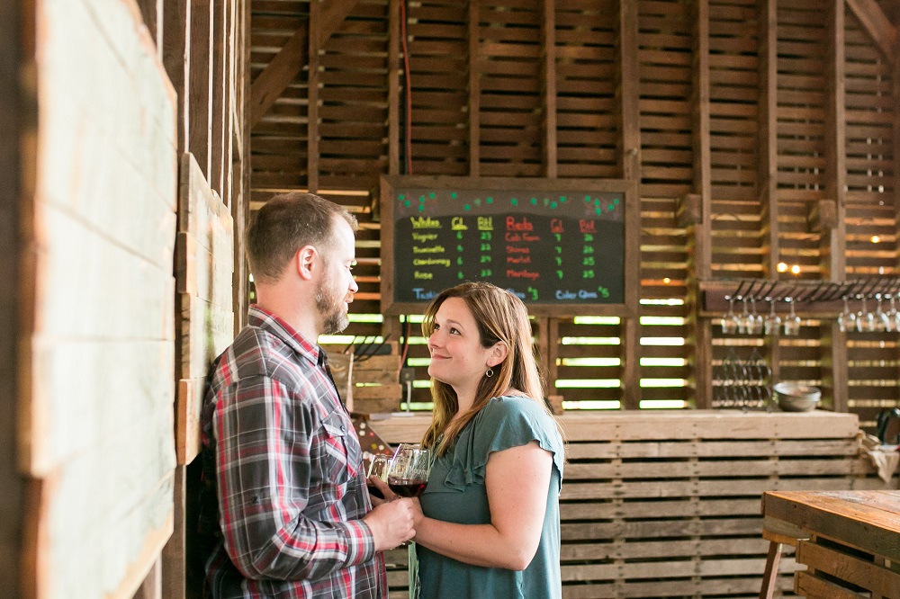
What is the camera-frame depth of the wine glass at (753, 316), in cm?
539.8
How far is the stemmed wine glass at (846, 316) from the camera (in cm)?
556.6
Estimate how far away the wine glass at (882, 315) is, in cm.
535.9
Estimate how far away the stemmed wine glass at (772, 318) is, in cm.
544.1
